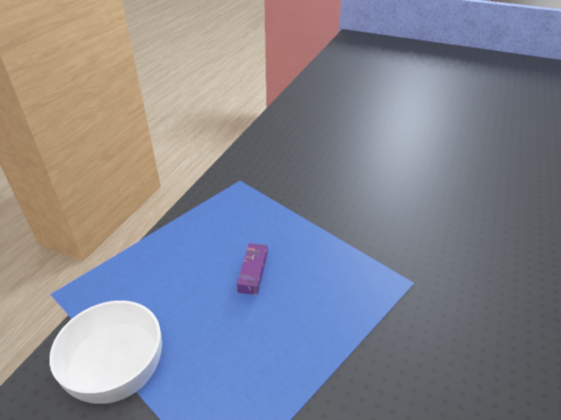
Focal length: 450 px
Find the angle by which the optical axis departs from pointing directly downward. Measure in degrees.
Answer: 50
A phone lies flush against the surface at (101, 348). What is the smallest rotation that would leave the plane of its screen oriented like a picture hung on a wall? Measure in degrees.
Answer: 90
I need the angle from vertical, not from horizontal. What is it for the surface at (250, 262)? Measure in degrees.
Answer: 90
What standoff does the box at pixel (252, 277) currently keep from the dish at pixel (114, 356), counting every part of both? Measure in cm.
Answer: 12
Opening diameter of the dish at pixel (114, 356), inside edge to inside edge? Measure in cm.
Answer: 12
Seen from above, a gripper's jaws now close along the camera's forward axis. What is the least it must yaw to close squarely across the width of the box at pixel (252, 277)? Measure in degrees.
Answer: 82
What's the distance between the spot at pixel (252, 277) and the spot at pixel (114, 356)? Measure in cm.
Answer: 20
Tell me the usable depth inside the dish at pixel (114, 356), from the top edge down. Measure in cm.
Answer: 4
